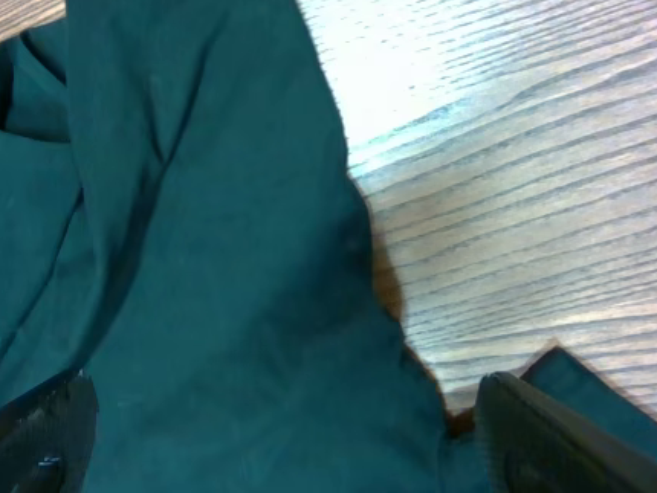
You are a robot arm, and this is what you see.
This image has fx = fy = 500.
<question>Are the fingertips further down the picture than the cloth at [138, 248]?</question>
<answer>Yes.</answer>
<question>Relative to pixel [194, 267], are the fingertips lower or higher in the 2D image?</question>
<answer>Lower.</answer>
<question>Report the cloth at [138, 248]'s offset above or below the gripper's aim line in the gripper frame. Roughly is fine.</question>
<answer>Down: 7 centimeters.</answer>
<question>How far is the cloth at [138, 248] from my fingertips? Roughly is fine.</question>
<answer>22 centimeters.</answer>
